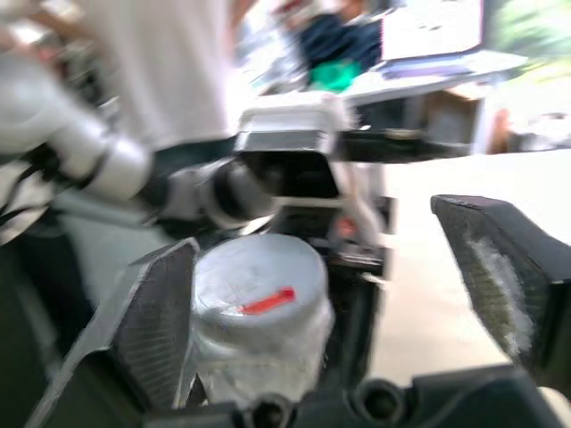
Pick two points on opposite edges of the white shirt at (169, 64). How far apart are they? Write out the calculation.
Real size ≈ 33.4 cm
Endpoints: (108, 78), (230, 51)
Apparent size = √((230 − 108)² + (78 − 51)²) = 125 px
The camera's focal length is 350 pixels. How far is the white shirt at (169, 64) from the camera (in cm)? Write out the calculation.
Distance = focal length × real size ÷ apparent size = 350 × 33.4 ÷ 125 = 93.5 cm
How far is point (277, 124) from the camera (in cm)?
14.1
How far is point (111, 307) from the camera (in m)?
0.070
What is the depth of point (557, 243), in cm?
6.6
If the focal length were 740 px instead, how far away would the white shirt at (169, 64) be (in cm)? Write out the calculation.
Distance = focal length × real size ÷ apparent size = 740 × 33.4 ÷ 125 = 197.7 cm
